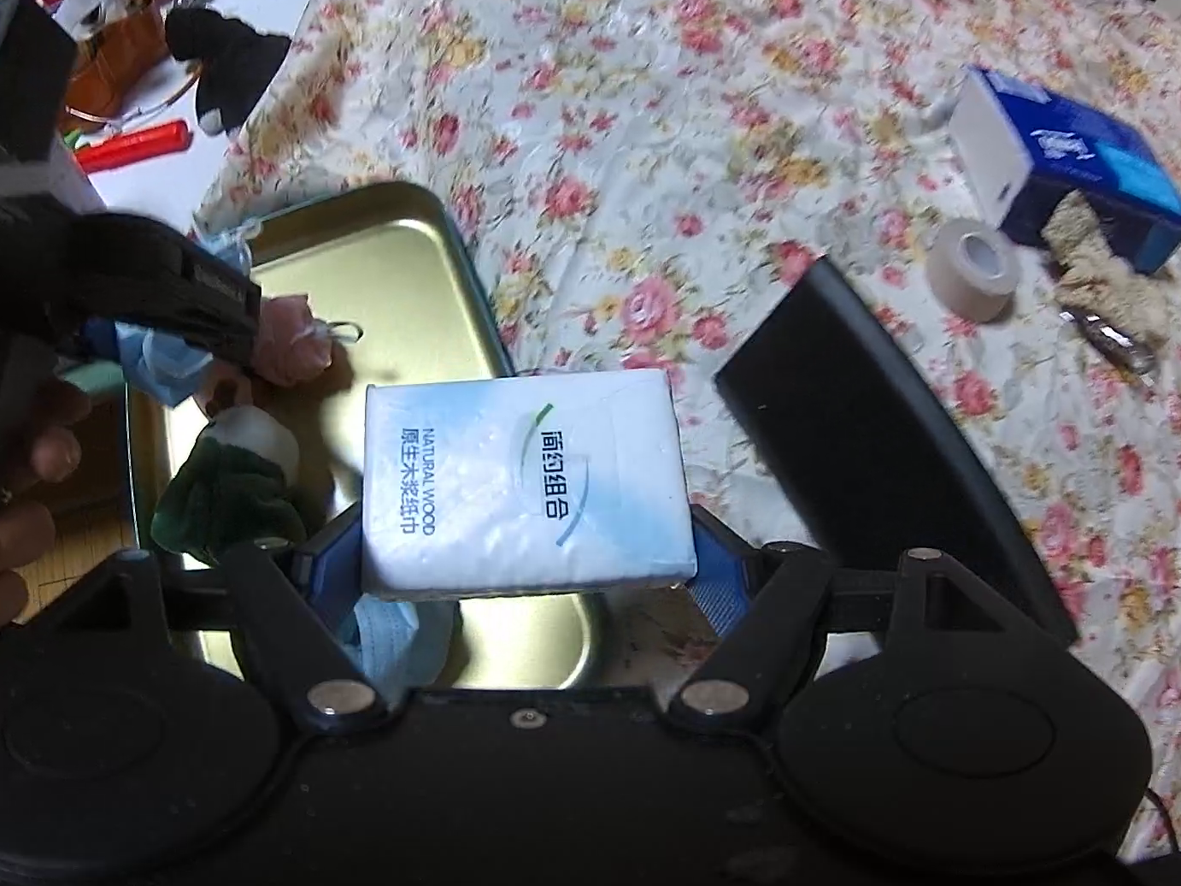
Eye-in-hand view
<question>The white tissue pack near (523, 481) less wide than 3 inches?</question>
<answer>yep</answer>
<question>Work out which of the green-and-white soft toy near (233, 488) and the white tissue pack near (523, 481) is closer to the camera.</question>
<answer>white tissue pack</answer>
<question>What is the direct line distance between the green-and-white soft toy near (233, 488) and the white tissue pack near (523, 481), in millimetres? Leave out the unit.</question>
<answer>181</answer>
